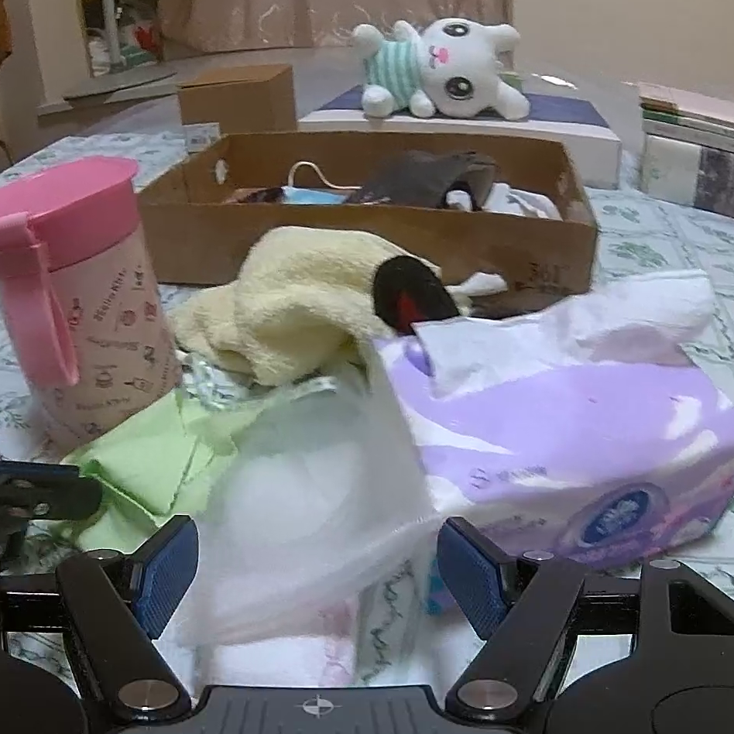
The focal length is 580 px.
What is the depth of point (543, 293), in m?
0.35
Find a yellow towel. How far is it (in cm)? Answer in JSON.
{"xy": [296, 303], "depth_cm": 27.5}
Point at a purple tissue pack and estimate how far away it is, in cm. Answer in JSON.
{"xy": [574, 443], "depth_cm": 17.1}
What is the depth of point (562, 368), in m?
0.19
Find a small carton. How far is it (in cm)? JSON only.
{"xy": [238, 94], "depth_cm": 64.7}
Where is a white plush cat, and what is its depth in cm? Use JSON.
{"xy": [443, 67], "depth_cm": 53.0}
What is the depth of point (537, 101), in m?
0.66
